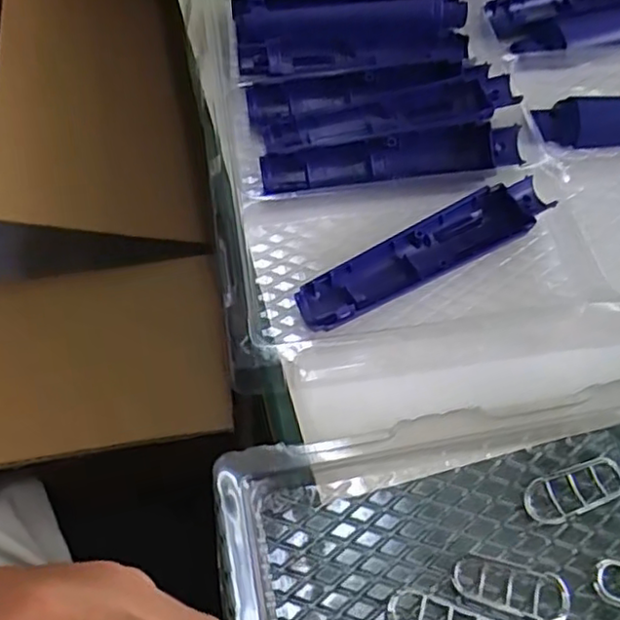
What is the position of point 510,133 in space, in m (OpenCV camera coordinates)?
(0.132, -0.117, 0.427)

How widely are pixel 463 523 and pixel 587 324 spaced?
0.463 feet

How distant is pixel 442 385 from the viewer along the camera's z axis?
36.6 centimetres

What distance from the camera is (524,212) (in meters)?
0.399

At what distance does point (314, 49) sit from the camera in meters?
0.477

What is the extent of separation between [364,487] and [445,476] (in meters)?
0.042

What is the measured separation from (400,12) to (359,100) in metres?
0.096

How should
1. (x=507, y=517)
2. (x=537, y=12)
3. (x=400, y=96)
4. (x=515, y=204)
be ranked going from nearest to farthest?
(x=507, y=517)
(x=515, y=204)
(x=400, y=96)
(x=537, y=12)

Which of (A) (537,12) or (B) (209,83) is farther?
(A) (537,12)

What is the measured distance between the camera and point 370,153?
42.6 cm

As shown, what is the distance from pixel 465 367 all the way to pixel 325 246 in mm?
113

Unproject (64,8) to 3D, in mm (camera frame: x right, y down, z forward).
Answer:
(-281, -346, 741)

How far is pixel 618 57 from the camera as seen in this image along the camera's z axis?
500 mm

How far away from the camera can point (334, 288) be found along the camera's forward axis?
1.244ft

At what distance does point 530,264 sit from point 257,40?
25.0 cm

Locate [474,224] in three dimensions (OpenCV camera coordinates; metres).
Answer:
(0.101, -0.053, 0.399)

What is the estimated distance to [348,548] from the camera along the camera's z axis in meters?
0.314

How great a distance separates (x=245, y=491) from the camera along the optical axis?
0.985ft

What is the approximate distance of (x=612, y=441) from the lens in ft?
1.112

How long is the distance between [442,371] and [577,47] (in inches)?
11.59

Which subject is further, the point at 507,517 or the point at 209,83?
the point at 209,83

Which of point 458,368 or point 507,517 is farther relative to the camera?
point 458,368

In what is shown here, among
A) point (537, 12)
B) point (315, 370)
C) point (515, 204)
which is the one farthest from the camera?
point (537, 12)
